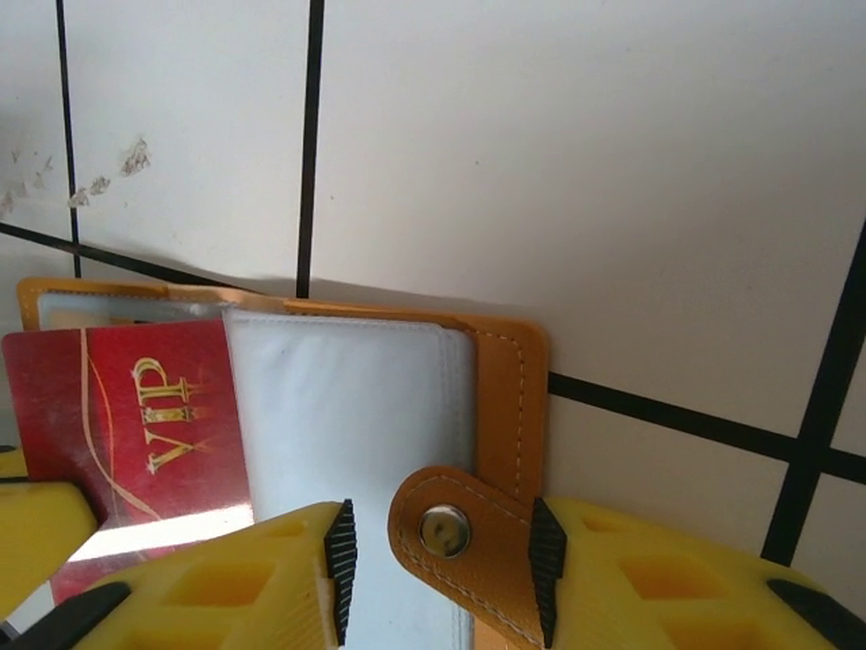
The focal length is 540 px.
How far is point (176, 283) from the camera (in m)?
0.147
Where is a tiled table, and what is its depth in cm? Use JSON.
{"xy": [541, 163], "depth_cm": 8.9}
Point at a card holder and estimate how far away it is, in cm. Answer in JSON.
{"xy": [506, 393], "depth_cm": 9.5}
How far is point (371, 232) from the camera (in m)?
0.110
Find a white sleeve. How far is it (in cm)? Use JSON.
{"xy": [340, 405], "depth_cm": 11.1}
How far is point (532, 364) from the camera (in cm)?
9.3
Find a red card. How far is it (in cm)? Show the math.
Location: (135, 420)
Endpoints: (29, 468), (238, 426)
Apparent size = sqrt((238 - 29)**2 + (468 - 426)**2) = 213 px
Real size ~ 5.5 cm
Depth = focal length * real size / apparent size = 540 * 5.5 / 213 = 13.9 cm
